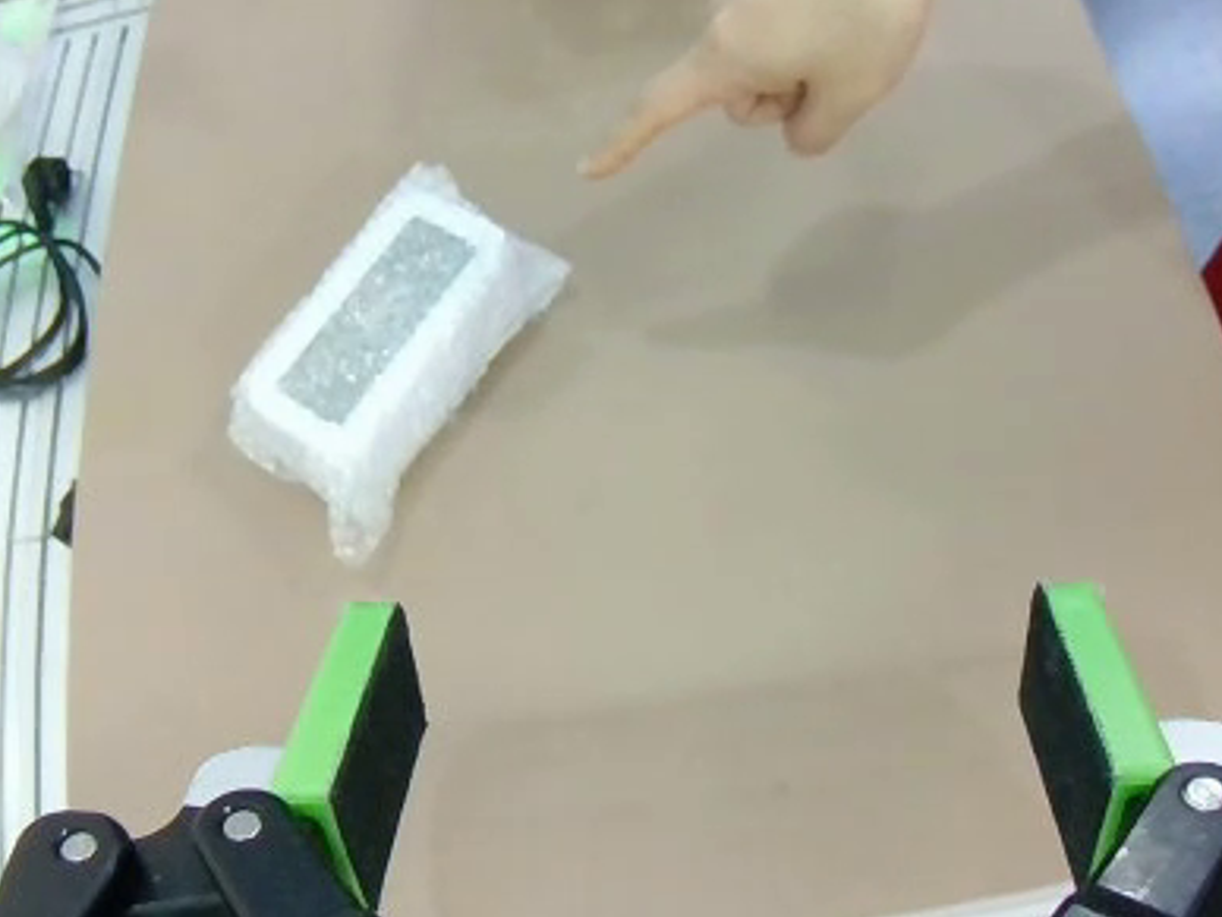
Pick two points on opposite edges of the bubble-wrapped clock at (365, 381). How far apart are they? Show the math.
Actual span ≈ 15.3 cm
Edges: (293, 479), (489, 217)
Span in the image = √((489 - 293)² + (479 - 217)²) = 327 px
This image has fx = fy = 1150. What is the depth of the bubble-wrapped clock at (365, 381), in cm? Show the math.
Depth = focal length · actual span / span in the image = 1150 · 15.3 / 327 = 53.8 cm
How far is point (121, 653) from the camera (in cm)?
48.9
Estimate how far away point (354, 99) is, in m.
0.65
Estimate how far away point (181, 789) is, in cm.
45.5
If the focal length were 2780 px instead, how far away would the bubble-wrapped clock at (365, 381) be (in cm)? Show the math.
Depth = focal length · actual span / span in the image = 2780 · 15.3 / 327 = 130.1 cm
